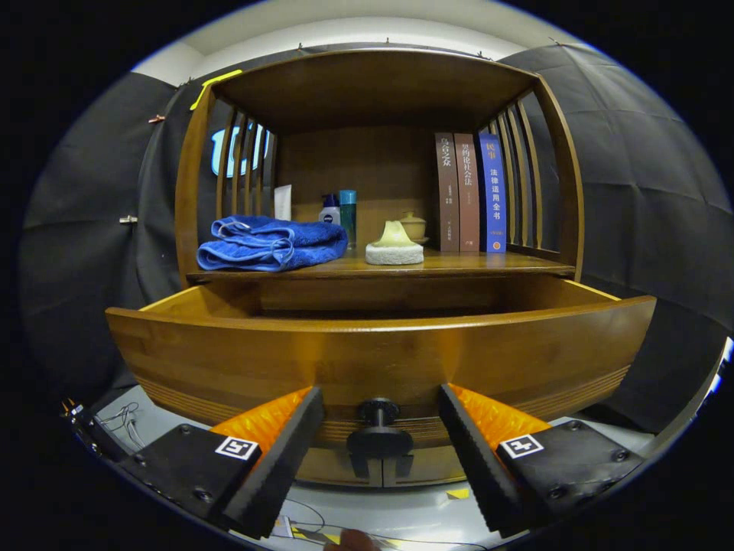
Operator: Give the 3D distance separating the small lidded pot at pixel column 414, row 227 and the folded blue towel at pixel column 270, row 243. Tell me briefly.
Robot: approx 0.307 m
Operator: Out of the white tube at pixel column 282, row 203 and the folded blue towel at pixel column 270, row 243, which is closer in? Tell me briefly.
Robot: Closer: the folded blue towel
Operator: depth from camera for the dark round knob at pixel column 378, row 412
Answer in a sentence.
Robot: It's about 0.122 m away.
